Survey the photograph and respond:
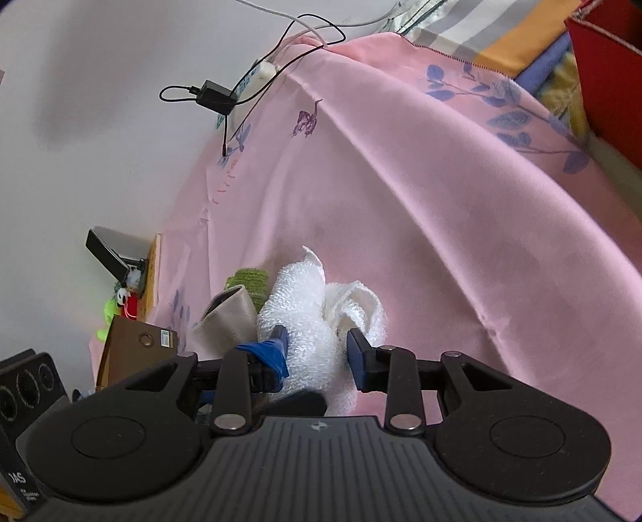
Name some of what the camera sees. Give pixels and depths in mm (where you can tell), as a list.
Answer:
- cardboard box [133, 353]: 357 mm
- towel [313, 309]: 149 mm
- green toy [108, 309]

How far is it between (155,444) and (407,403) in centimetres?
5.6

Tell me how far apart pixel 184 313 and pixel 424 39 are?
56.2 centimetres

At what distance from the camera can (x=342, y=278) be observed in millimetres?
204

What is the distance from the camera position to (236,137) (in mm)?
482

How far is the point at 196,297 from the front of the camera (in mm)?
401

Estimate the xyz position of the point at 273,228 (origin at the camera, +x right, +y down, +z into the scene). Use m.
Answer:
(-0.047, -0.033, 0.290)

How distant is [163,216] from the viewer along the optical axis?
0.697 metres

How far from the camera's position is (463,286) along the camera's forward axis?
140 mm

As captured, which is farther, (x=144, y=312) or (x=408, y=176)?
(x=144, y=312)

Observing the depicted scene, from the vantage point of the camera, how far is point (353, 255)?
203mm

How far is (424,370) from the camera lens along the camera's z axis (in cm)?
8.5

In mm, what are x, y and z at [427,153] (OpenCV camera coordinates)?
(70, -72, 179)

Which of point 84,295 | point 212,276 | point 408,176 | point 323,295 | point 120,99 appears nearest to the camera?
point 323,295

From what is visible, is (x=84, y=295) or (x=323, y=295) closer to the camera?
(x=323, y=295)

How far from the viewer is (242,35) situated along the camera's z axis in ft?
1.513

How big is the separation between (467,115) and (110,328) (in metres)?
0.567

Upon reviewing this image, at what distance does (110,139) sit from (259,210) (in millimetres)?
493
